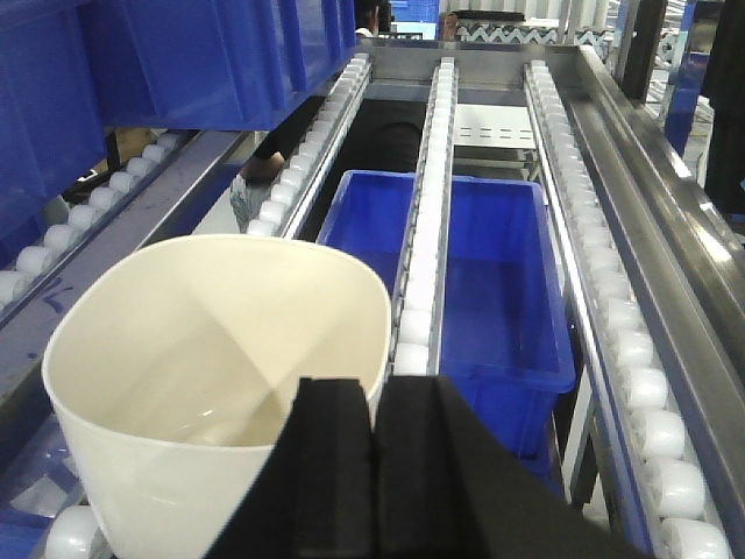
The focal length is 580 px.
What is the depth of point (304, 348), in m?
0.315
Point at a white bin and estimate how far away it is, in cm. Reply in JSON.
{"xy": [222, 351], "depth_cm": 31.7}
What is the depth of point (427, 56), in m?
1.011
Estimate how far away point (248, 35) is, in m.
0.551
